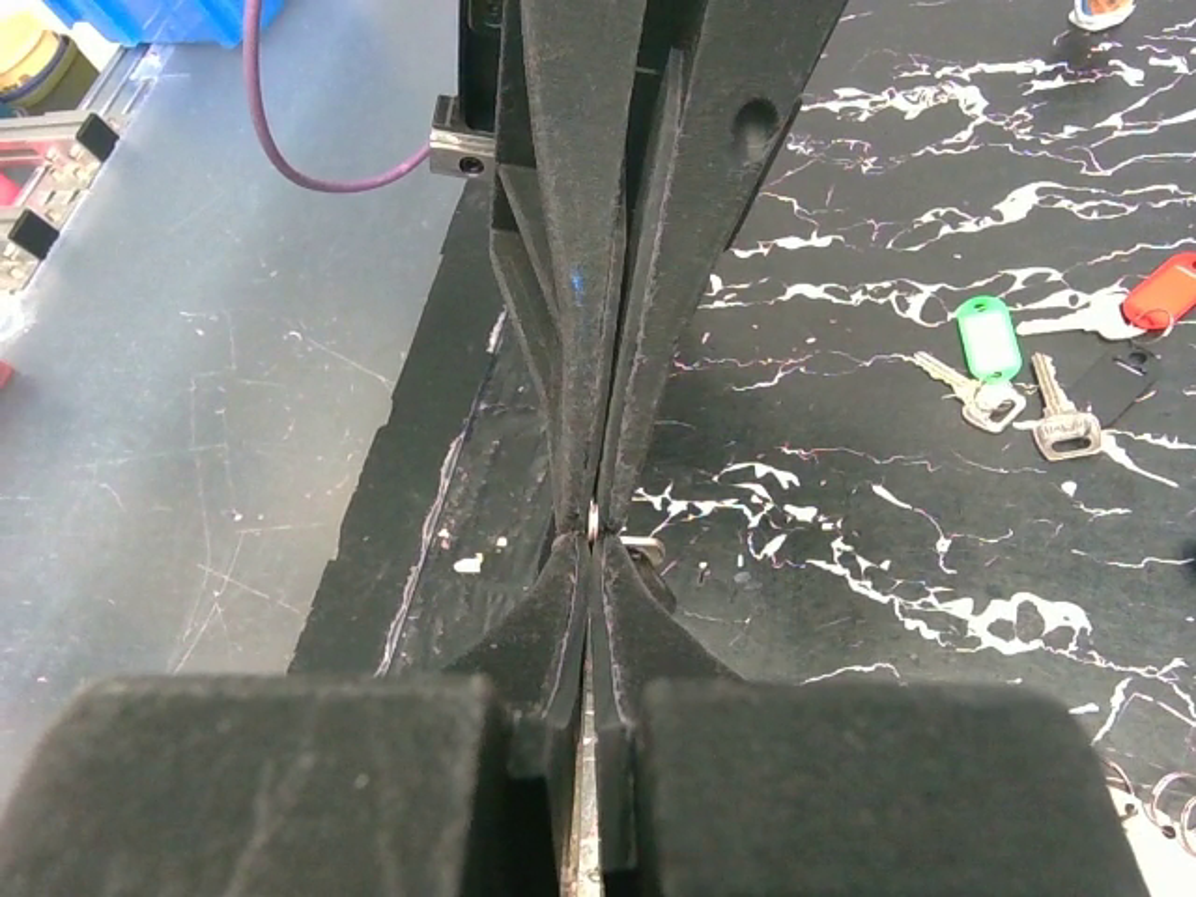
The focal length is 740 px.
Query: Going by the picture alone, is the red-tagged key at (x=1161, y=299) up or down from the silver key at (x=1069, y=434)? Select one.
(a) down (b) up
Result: b
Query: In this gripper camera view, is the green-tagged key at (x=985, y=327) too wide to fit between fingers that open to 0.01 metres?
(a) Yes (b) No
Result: a
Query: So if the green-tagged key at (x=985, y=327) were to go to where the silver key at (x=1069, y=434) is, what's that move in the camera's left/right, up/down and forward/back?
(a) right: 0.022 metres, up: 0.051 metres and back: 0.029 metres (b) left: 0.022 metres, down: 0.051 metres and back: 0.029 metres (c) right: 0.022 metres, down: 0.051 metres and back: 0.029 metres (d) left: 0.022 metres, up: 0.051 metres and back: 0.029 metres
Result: c
